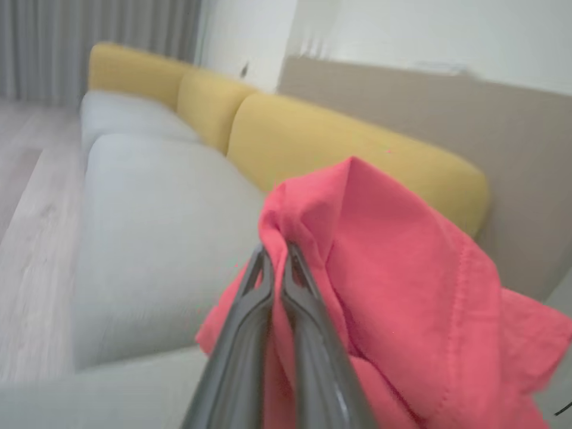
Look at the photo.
Operator: How far does the camera sit from the spot at pixel column 7, row 266? Answer in a sentence.
Robot: The range from the camera to the spot at pixel column 7, row 266 is 86.3 cm.
Operator: How far does the spot at pixel column 562, row 110 lie from the point of view of this shot? Answer in a sentence.
Robot: Relative to the camera, the spot at pixel column 562, row 110 sits at a depth of 70.4 cm.
Operator: From this vantage point, how far off is the spot at pixel column 249, row 217? Answer in a sentence.
Robot: From where the picture was taken, the spot at pixel column 249, row 217 is about 83.9 cm away.
Operator: What's the camera's distance to the spot at pixel column 4, row 33? Answer in a sentence.
Robot: From the viewpoint of this photo, the spot at pixel column 4, row 33 is 232.5 cm away.
Operator: which is deeper the spot at pixel column 130, row 233 or the spot at pixel column 518, row 26
Answer in a sentence.
Robot: Between the spot at pixel column 518, row 26 and the spot at pixel column 130, row 233, the one that lies farther from the camera is the spot at pixel column 518, row 26.
